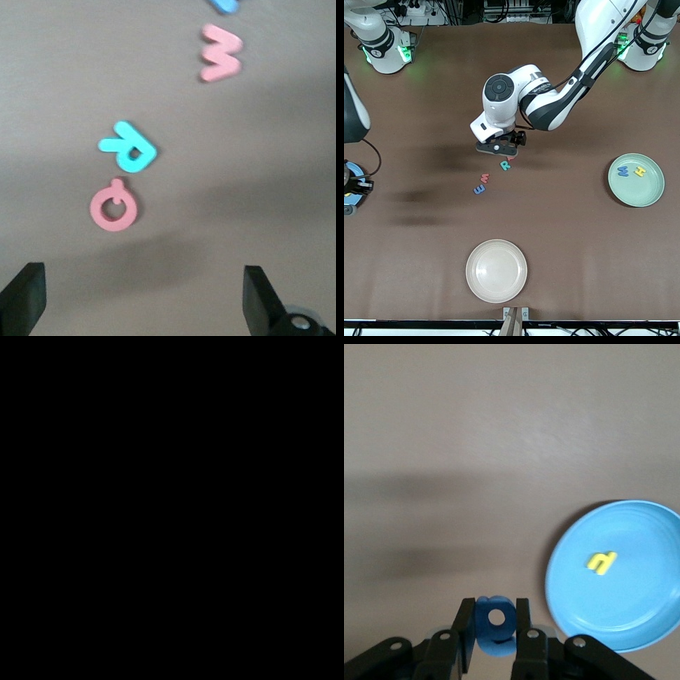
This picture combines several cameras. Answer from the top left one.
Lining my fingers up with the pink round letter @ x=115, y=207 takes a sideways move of 2.6 cm left.
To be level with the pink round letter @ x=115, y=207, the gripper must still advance 8.2 cm.
